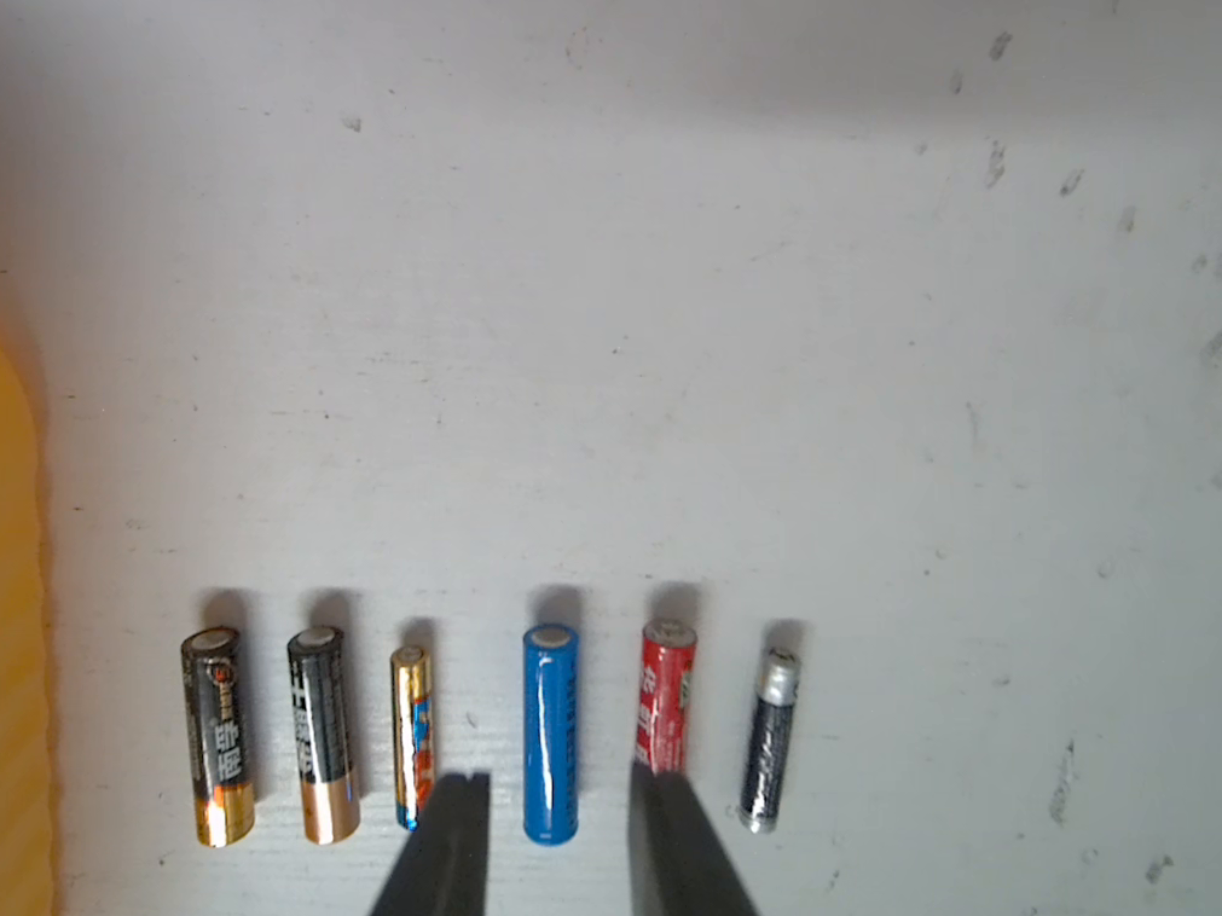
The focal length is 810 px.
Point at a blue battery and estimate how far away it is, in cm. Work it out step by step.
Location: (551, 645)
Opposite edges: (551, 624), (551, 844)
Apparent span = 844 - 624 = 220 px
Real span ~ 5.1 cm
Distance = focal length * real span / apparent span = 810 * 5.1 / 220 = 18.8 cm
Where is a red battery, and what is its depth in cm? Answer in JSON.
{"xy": [664, 691], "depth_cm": 19.3}
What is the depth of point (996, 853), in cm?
20.8
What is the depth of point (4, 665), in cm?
18.6
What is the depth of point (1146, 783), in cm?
20.5
